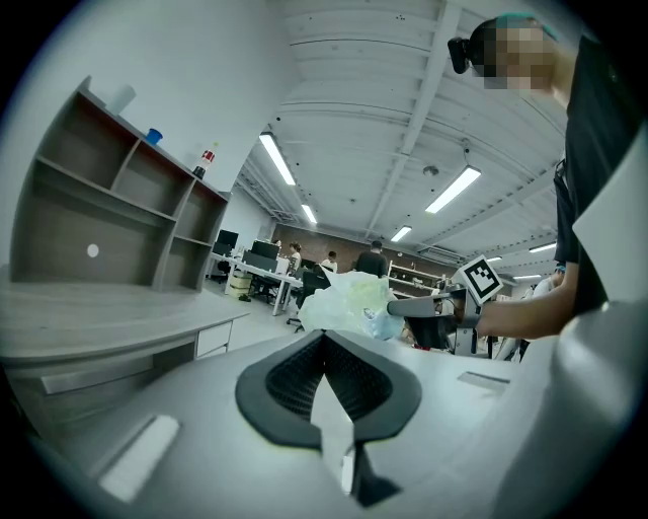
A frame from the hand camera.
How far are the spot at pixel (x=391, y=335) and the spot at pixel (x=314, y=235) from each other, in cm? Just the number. 487.5
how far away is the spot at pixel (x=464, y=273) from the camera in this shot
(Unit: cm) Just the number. 20.1
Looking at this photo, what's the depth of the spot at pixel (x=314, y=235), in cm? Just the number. 503.6
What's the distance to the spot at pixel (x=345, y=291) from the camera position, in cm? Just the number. 23.8
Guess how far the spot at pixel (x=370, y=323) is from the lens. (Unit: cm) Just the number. 22.4
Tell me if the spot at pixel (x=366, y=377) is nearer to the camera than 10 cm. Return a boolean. True
